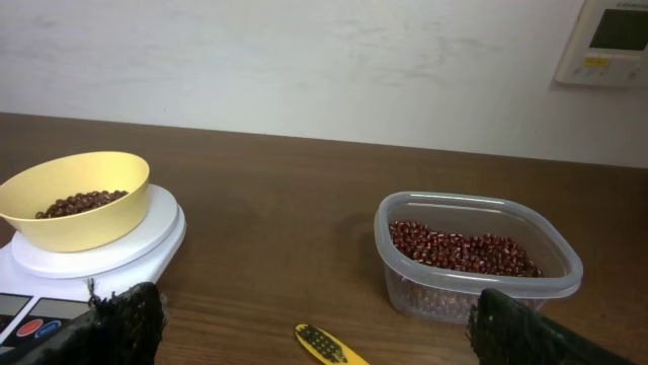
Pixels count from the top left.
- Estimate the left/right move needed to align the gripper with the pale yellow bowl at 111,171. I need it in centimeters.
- Something like 22.9 cm to the left.
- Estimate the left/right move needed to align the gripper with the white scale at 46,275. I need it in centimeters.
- Something like 23.2 cm to the left.
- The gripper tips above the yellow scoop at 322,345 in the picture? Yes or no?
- Yes.
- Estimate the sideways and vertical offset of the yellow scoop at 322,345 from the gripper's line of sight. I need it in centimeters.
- Slide 0.0 cm to the right and 14.9 cm down.
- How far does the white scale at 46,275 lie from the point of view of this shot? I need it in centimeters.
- Its depth is about 27.3 cm.
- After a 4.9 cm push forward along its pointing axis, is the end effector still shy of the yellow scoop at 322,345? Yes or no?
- Yes.
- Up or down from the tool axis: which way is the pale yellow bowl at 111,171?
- In the tool frame, the vertical direction toward the pale yellow bowl at 111,171 is down.
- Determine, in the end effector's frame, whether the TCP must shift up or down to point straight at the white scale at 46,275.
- In the gripper's frame, the vertical direction toward the white scale at 46,275 is down.
